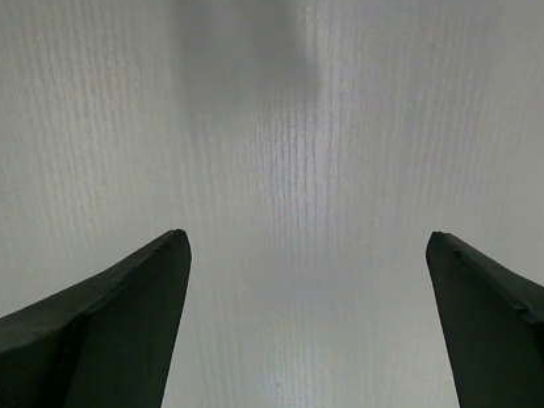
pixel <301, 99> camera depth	9 in.
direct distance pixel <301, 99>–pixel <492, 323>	6 in.
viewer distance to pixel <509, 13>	8 in.
